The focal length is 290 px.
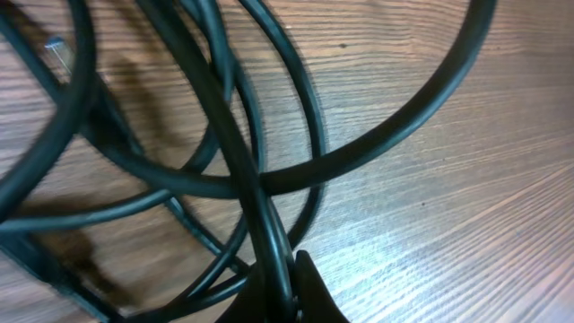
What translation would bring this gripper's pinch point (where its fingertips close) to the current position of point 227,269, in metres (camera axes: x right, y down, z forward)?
(-0.025, 0.012, 0.029)

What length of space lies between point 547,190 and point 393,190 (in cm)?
22.1

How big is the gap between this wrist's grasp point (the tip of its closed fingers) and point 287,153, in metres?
0.06

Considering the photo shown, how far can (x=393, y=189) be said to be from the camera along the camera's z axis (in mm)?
176

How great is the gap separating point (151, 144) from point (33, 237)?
4.7 cm

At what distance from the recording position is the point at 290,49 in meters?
0.13

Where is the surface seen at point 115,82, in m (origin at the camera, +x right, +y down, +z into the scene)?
(-0.061, -0.028, 0.103)

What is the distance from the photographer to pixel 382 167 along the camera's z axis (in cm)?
17.0

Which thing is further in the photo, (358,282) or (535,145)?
(535,145)

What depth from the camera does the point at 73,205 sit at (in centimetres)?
9.9

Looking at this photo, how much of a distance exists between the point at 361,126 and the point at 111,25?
122 millimetres

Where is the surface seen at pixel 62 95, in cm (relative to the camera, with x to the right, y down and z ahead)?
(-6.8, -2.0, 8.6)

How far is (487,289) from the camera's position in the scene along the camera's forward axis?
0.24 metres

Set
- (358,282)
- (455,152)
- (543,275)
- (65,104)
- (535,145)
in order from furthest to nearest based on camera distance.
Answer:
(543,275) > (535,145) > (455,152) > (358,282) > (65,104)

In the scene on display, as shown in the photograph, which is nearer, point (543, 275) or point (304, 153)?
point (304, 153)

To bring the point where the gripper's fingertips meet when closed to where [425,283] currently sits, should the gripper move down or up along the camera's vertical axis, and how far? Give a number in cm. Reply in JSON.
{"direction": "down", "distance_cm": 5.0}

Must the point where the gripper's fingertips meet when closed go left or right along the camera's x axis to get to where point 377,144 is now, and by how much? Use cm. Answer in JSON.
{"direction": "right", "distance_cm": 2.2}

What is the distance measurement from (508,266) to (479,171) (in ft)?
0.34

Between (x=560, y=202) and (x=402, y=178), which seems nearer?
(x=402, y=178)

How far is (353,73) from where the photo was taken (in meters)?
0.15

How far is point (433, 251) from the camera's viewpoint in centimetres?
20.0

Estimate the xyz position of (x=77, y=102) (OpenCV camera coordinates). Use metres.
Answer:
(-0.062, -0.018, 0.085)

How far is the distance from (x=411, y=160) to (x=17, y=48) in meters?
0.19

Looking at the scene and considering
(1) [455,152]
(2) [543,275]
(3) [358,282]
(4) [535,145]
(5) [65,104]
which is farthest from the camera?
(2) [543,275]

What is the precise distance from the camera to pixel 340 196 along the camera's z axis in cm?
15.6

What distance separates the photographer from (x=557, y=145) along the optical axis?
0.944 feet
